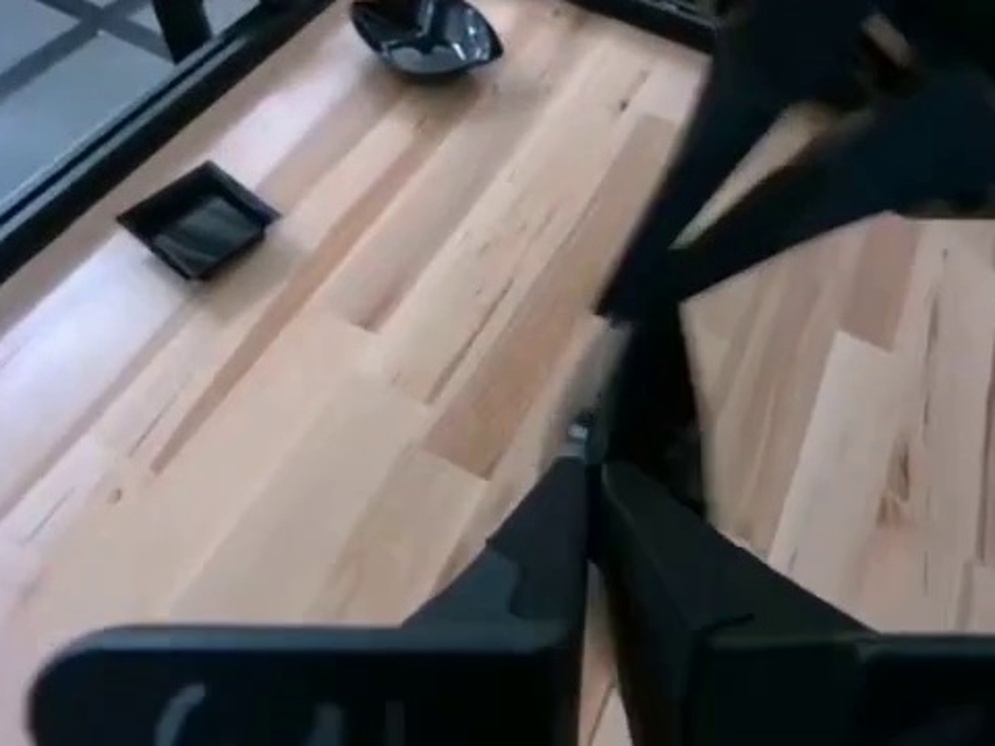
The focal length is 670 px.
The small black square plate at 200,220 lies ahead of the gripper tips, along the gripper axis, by 28.3 centimetres.
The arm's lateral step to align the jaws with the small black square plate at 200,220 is 20.1 centimetres left.
